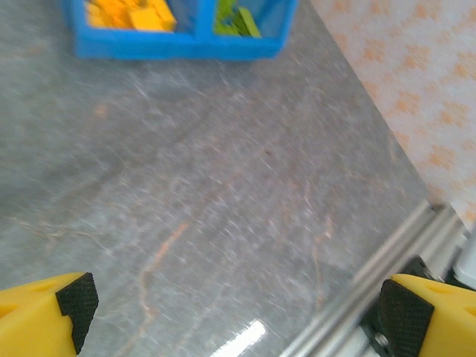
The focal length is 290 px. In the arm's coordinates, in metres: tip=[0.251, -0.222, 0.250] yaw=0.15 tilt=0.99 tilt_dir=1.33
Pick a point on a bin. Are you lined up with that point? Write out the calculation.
Bin: at (194, 40)
Going straight down, the gripper lands at: (119, 304)
Gap right in the image ≈ 0.036 m
Gap up in the image ≈ 0.315 m
Image right, in the arm's axes = (cos(yaw), sin(yaw)) = (cos(0.15), sin(0.15)) = (0.989, 0.149)
Image up, in the arm's axes = (-sin(yaw), cos(yaw)) = (-0.149, 0.989)
Move = gap right * image right + gap up * image up = 0.036 * (0.989, 0.149) + 0.315 * (-0.149, 0.989) = (-0.011, 0.317) m
Target = tip + move = (0.251, -0.222) + (-0.011, 0.317) = (0.240, 0.095) m
Distance to move = sqrt((-0.011)^2 + 0.317^2) = 0.317 m
Lined up (within 0.02 m)? 0.317 >= 0.02, so no
